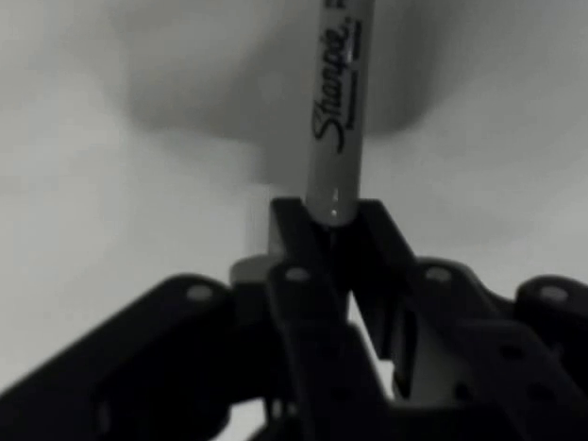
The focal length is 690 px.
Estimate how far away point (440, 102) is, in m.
0.192
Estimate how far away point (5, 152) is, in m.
0.200
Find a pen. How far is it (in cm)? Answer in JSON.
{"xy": [345, 18], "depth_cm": 14.8}
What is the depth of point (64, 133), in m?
0.197
